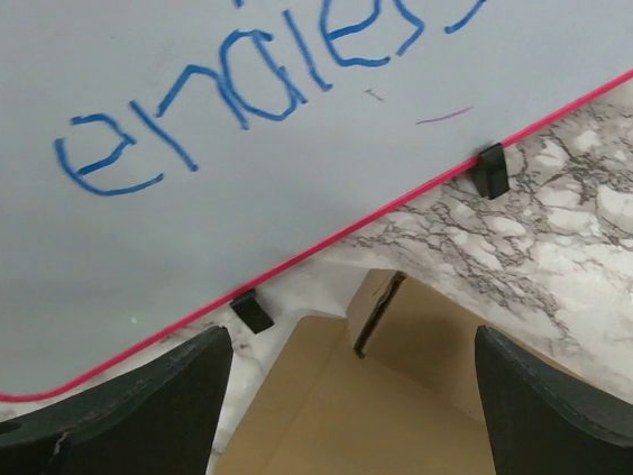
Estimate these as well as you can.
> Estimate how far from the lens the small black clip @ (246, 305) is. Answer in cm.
25.4 centimetres
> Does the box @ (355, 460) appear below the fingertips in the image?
yes
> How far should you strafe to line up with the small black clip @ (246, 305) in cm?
left: 5.9 centimetres
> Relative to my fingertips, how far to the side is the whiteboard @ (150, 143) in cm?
left: 7.7 centimetres
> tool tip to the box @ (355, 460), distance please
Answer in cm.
17.4 centimetres
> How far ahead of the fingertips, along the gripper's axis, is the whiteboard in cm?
7.5 centimetres
